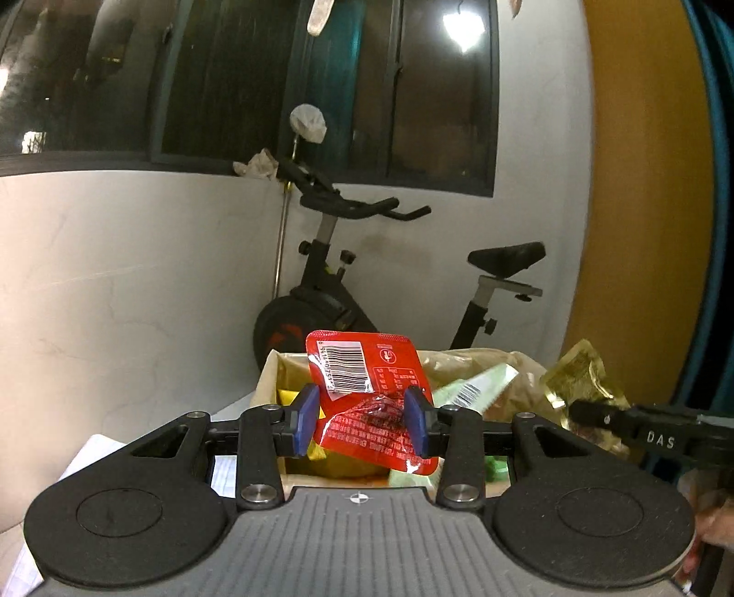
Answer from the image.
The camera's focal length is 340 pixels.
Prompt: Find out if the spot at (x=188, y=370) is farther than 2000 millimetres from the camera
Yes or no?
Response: No.

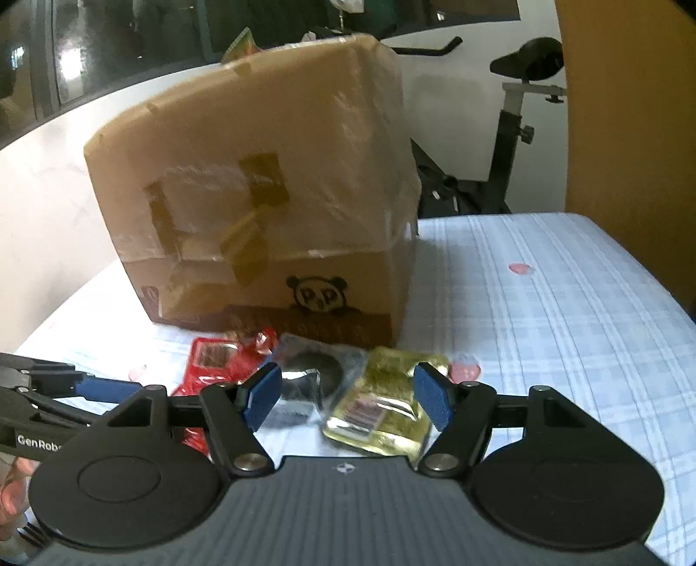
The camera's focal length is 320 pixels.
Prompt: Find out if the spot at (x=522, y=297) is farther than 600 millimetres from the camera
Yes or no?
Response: No.

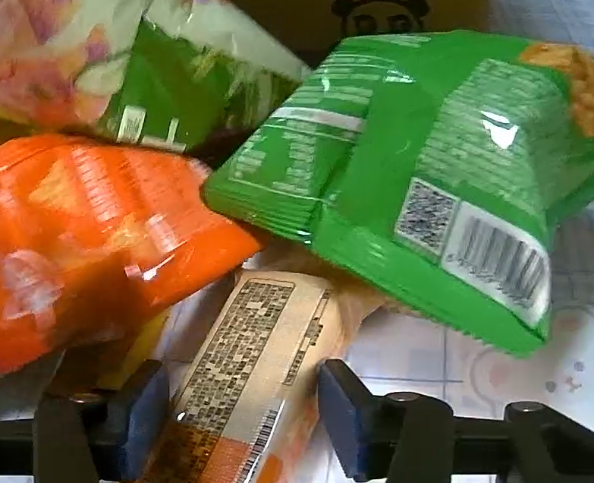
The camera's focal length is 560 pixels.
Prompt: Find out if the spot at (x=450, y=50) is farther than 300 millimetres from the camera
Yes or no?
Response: No.

